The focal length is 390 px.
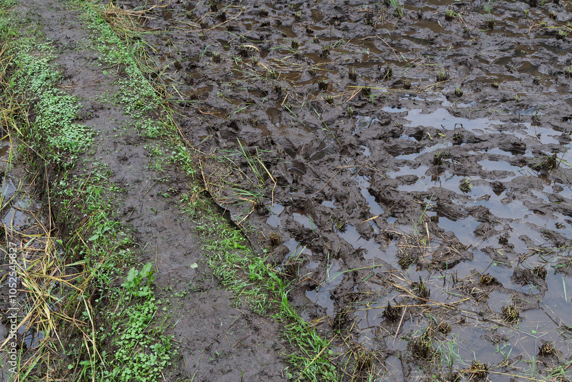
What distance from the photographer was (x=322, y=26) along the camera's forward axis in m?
6.14

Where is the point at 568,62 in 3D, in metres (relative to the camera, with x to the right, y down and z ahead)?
(3.74, -1.71, 5.18)

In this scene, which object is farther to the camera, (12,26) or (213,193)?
(12,26)

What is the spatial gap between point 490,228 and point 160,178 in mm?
3023

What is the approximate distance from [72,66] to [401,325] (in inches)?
187

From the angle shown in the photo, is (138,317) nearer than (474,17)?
Yes

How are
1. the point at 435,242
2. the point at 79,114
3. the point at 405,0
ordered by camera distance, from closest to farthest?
the point at 435,242 < the point at 79,114 < the point at 405,0

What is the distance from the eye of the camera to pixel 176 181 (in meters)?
3.71

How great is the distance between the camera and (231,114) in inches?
184

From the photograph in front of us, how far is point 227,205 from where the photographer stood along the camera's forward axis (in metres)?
3.76

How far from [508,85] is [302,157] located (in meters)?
2.88

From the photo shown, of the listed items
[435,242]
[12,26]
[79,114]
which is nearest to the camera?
[435,242]

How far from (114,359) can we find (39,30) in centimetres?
503

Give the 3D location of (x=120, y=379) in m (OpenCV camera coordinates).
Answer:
(-1.03, 1.17, 2.44)

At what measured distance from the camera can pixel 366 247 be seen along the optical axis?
341 centimetres

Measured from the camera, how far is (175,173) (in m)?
3.80

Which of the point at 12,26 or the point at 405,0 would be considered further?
the point at 405,0

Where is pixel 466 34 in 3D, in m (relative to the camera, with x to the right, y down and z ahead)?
(2.67, -2.31, 5.77)

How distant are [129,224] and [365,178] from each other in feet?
7.40

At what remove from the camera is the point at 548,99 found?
4648mm

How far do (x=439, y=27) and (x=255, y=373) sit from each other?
5.61m

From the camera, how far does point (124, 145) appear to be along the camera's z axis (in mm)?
3898

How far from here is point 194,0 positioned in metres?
6.91
